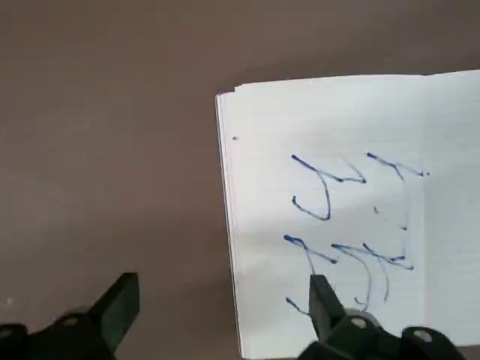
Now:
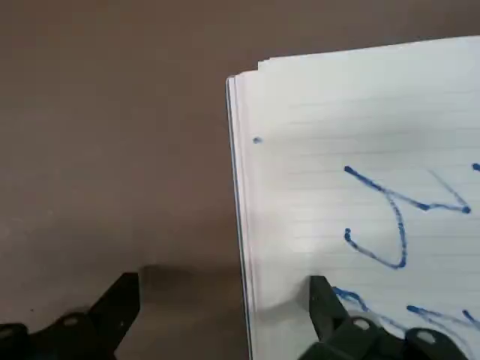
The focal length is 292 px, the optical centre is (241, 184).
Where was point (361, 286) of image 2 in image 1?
[303, 233]
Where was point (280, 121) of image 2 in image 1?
[250, 126]
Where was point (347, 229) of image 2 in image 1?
[294, 196]
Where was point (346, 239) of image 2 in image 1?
[293, 203]
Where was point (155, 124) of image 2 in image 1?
[166, 128]
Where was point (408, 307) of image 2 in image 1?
[332, 245]
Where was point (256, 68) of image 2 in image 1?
[233, 90]
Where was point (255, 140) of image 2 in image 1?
[234, 138]
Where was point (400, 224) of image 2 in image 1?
[326, 191]
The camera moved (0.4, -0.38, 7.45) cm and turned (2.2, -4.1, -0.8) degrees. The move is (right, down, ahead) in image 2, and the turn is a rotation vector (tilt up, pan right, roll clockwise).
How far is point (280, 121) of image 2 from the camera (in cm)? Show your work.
In image 1: (250, 126)
Lens distortion: small
With the camera's turn undone = (250, 126) rotated by (-2.2, 4.1, 0.8) degrees = (272, 138)
Shift in y = 138 - 121 = 17 px
Pixels from centre = 138 - 184 = -46 px
Depth = (focal length * move down - pixels from centre * move ahead) / shift = (292 * (-0.38) - (-46) * 7.45) / 17 = (-110.96 - (-342.7)) / 17 = 231.74 / 17 = 13.6 cm
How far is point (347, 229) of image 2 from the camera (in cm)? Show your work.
In image 1: (294, 196)
Lens distortion: small
With the camera's turn undone = (294, 196) rotated by (-2.2, 4.1, 0.8) degrees = (316, 208)
Shift in x = 316 - 347 = -31 px
Pixels from centre = 316 - 241 = 75 px
Depth = (focal length * move right - pixels from centre * move ahead) / shift = (292 * 0.4 - 75 * 7.45) / (-31) = (116.8 - 558.75) / (-31) = -441.95 / (-31) = 14.3 cm
